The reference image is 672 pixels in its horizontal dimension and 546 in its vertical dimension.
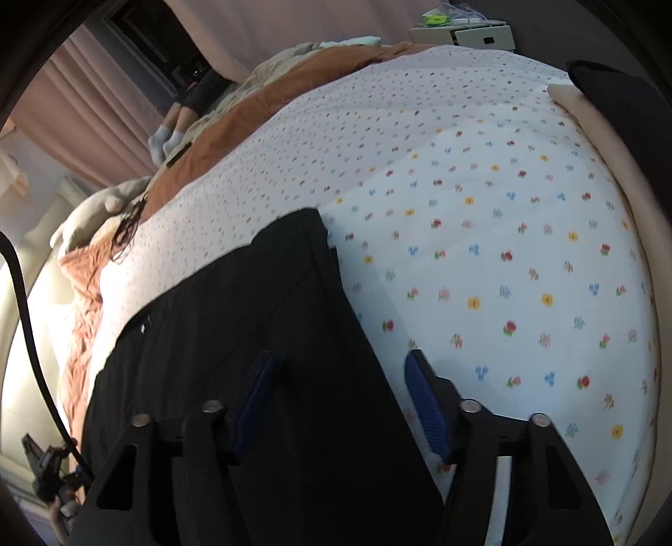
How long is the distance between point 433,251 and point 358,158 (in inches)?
6.70

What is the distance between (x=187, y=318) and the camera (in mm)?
222

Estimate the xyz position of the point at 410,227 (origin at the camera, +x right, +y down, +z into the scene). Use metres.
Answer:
(0.049, -0.042, 0.170)

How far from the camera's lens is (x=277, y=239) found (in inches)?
8.04

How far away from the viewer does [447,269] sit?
5.50 inches

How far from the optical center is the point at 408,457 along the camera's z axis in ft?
0.30

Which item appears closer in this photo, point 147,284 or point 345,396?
point 345,396

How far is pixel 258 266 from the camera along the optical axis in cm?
19.8

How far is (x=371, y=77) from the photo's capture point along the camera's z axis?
0.38 metres

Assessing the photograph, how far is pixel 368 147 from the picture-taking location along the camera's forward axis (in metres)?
0.26

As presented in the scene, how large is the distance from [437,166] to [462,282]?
0.12 metres

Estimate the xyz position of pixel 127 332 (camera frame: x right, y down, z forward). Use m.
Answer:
(-0.325, 0.067, 0.295)

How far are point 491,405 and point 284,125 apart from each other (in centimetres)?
54.0

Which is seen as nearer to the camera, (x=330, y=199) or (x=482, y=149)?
(x=482, y=149)

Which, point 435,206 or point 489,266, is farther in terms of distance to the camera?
point 435,206

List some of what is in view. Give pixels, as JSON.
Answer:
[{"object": "small bedside cabinet", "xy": [474, 35]}]

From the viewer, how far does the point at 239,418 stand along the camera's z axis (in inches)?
2.83

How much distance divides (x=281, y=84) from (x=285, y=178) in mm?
391
